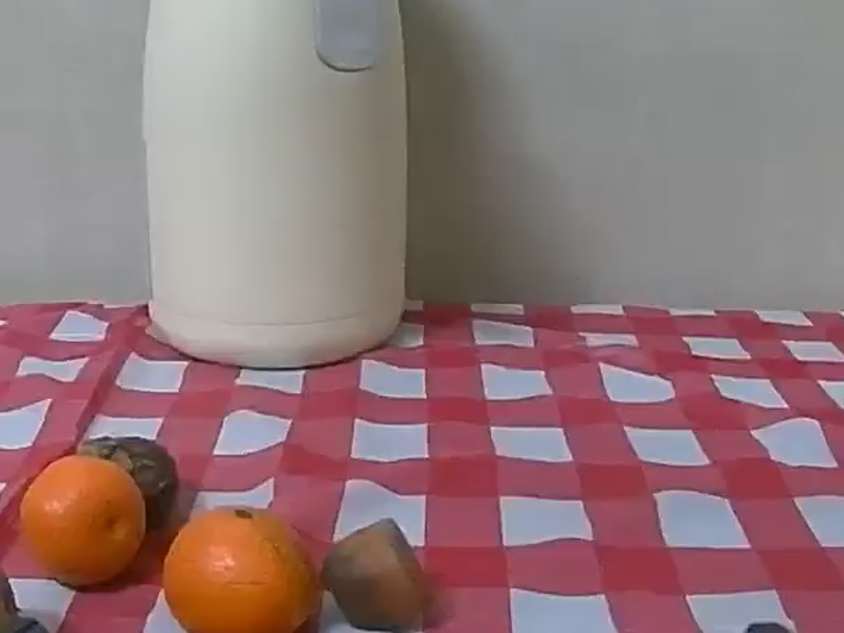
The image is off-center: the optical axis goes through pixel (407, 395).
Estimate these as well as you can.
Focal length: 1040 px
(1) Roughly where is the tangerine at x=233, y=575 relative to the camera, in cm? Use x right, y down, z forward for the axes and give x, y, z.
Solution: [-4.3, 5.0, 27.1]
